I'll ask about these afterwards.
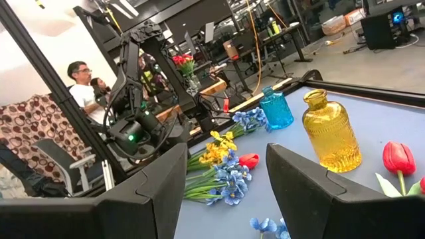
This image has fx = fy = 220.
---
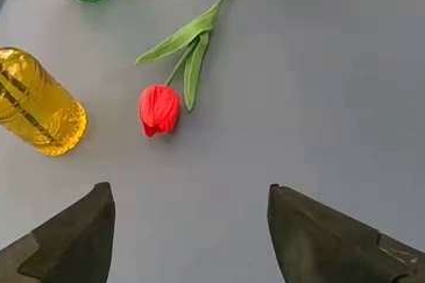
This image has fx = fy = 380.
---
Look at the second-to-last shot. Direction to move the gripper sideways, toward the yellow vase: right.
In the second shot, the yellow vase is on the left.
